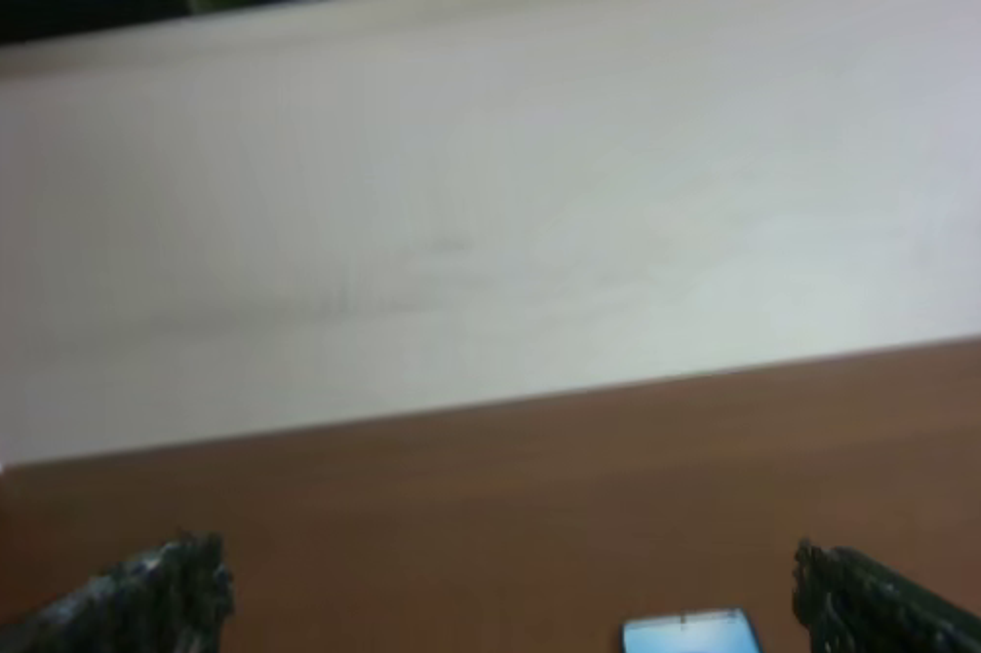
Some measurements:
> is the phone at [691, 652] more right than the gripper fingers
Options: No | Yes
Yes
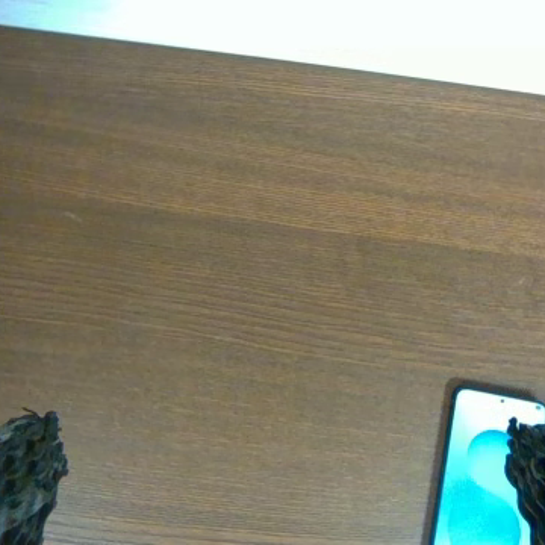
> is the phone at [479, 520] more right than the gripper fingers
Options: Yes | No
Yes
